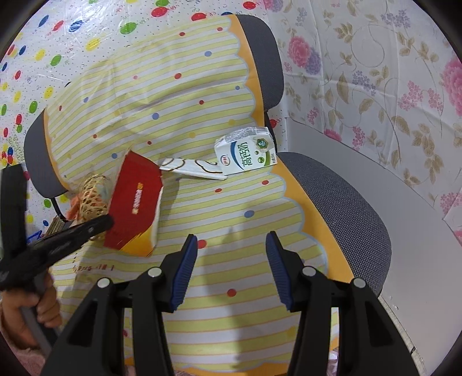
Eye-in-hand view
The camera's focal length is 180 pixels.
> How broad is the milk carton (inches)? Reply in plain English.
Approximately 4 inches.
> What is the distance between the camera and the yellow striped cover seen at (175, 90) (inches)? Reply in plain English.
Roughly 12 inches from the viewpoint.
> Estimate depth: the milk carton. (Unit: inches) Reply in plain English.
I'd say 12 inches.
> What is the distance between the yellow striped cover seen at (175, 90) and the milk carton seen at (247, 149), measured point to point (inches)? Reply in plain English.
approx 7 inches
